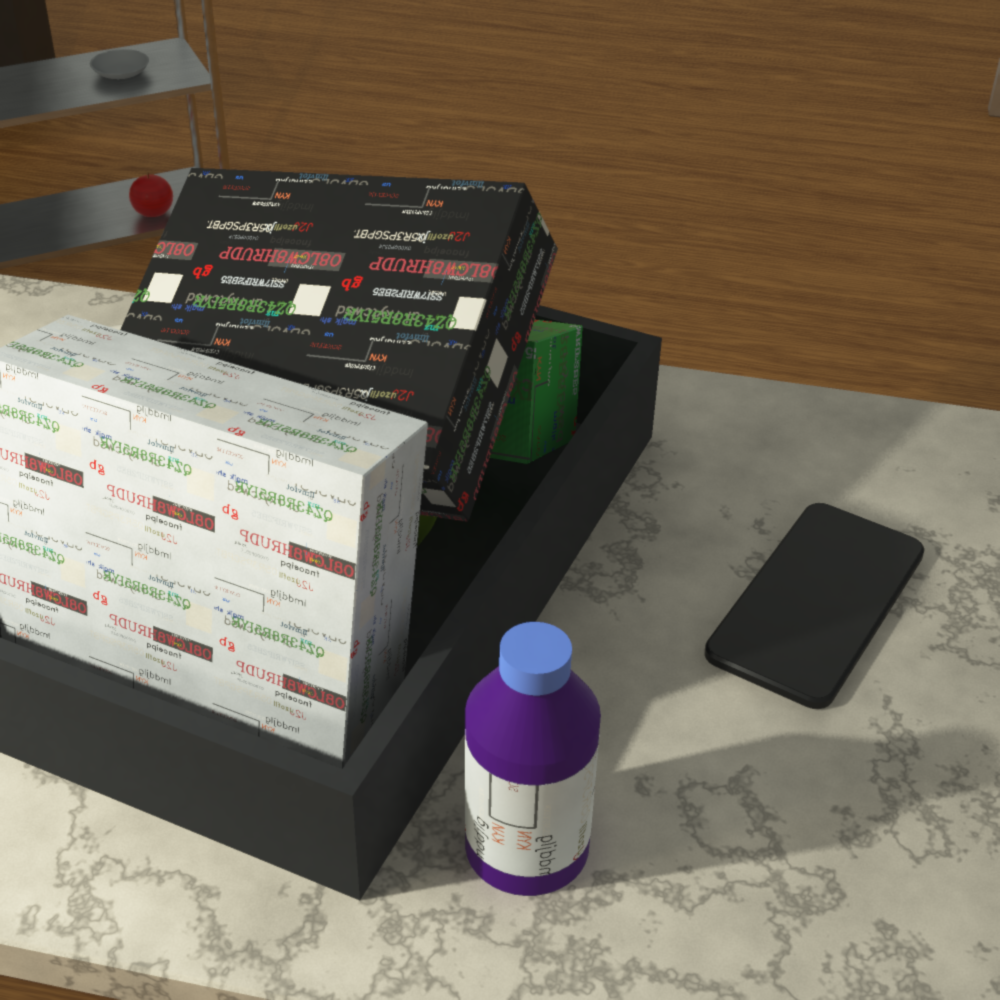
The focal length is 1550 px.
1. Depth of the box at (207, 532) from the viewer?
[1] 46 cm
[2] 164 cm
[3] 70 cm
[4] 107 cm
3
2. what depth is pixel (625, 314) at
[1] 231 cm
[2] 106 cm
1
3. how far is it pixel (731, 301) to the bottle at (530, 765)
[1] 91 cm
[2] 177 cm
2
